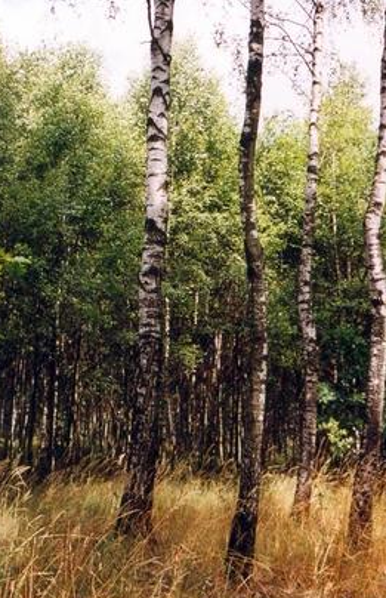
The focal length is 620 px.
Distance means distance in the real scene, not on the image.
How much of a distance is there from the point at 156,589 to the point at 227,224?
12.8m

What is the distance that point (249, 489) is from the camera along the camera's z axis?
18.7ft

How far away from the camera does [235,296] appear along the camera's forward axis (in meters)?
17.5

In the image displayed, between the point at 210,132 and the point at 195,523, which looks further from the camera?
the point at 210,132

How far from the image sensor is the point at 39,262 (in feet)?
45.3

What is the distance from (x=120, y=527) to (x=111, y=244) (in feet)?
31.8

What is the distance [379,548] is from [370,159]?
48.6ft

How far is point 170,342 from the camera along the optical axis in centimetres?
1645

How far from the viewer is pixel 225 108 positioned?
63.5 ft

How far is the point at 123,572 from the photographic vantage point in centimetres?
415

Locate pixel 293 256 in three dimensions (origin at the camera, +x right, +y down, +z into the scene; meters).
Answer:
(3.10, -1.30, 19.23)

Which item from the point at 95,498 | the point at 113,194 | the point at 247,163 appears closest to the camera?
the point at 247,163

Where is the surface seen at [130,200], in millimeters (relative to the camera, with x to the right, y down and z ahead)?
(-1605, -2525, 15890)

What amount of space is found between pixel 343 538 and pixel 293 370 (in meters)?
12.3

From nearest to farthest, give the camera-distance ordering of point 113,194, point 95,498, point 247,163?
1. point 247,163
2. point 95,498
3. point 113,194

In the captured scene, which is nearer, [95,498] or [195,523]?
[195,523]

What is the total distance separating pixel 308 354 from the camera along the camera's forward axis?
1028cm

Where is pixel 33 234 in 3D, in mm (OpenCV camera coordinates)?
(-3743, -1503, 14355)

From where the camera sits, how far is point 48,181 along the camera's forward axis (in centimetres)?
1469

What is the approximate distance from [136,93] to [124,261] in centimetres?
879

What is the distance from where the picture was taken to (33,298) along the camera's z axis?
14.7 metres

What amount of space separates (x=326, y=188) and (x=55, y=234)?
8333 mm

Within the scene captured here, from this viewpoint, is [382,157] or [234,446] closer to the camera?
[382,157]
